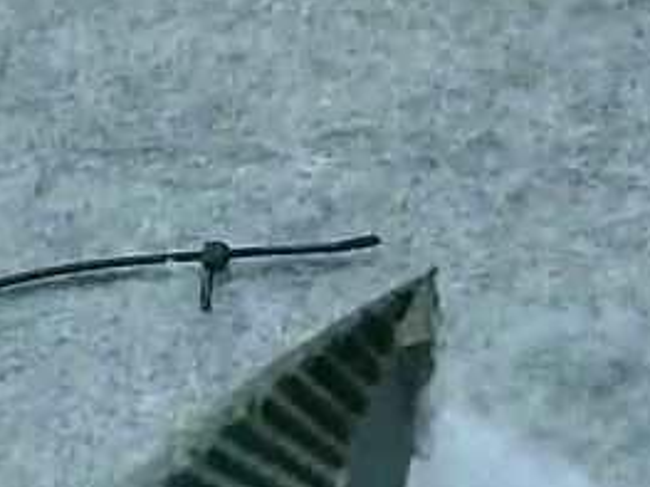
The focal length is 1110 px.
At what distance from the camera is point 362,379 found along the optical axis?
0.121m

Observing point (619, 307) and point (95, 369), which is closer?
point (619, 307)

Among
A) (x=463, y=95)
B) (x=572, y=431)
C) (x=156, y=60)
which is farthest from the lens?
(x=156, y=60)

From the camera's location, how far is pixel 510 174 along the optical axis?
0.219 metres

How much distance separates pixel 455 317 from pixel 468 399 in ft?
0.051

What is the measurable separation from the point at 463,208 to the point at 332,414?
111mm

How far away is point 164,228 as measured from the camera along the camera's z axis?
0.242 metres

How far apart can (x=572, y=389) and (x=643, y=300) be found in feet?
0.069

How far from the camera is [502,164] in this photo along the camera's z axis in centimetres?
22.0

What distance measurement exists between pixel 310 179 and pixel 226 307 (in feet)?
0.102

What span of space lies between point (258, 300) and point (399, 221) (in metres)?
0.033

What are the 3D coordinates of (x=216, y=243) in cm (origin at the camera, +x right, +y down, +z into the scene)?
(-2.2, 0.0, 23.3)

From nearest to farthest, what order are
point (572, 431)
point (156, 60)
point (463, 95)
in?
point (572, 431)
point (463, 95)
point (156, 60)

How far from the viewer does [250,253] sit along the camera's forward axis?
23.0 cm

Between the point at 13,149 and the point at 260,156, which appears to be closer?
the point at 260,156

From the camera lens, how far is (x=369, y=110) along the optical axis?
9.18 inches

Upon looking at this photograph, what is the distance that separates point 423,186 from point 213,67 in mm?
57

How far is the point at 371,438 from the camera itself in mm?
118

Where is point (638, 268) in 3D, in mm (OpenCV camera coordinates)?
(59, 5, 205)

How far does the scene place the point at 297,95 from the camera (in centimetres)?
24.0

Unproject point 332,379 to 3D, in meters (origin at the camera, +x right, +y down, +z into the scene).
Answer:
(0.001, 0.014, 0.120)

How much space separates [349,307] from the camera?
223 millimetres
